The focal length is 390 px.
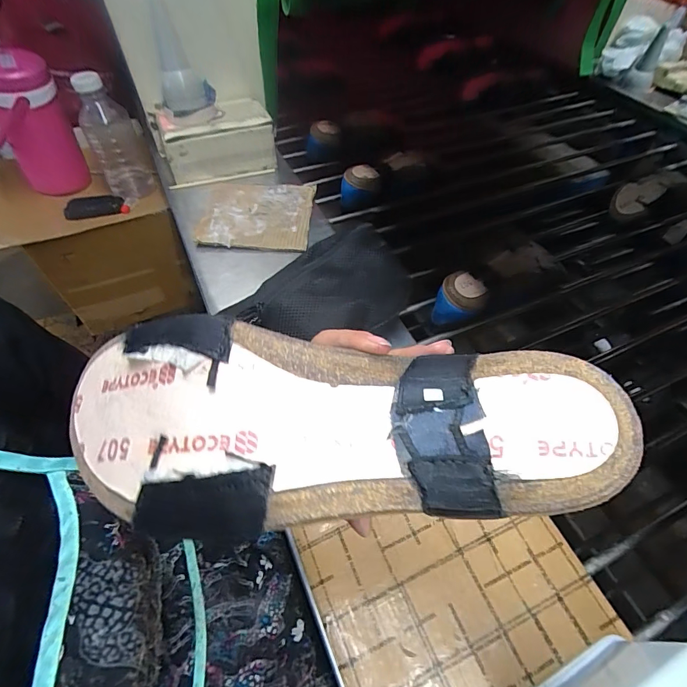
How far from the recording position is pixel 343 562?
0.361m

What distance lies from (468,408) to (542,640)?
0.304 meters

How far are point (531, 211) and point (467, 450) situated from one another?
80.6 centimetres

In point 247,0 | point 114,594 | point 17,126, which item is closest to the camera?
point 114,594

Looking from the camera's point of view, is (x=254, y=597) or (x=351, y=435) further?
(x=254, y=597)

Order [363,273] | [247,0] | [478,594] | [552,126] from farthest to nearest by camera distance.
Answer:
[552,126] → [247,0] → [363,273] → [478,594]

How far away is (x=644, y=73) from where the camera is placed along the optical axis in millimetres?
1064

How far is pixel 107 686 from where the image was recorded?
0.191 meters

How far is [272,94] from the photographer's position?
2.921ft

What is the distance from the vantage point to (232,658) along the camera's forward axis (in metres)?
0.321

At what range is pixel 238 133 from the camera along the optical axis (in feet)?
2.281

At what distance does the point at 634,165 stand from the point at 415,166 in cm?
62.7

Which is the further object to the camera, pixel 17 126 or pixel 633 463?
pixel 17 126

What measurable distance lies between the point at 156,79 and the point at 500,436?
80.1 cm

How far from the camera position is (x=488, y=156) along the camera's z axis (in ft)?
3.193

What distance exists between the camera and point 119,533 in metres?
0.221

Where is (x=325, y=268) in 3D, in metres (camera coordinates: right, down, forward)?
(-0.022, -0.091, 0.480)

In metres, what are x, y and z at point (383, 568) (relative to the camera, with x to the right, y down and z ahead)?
(0.036, 0.204, 0.357)

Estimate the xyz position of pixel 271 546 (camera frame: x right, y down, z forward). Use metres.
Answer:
(-0.079, 0.222, 0.430)

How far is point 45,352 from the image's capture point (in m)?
0.253

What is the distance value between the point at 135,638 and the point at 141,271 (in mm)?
804

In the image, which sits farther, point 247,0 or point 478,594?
point 247,0

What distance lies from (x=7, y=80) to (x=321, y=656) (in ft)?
3.285
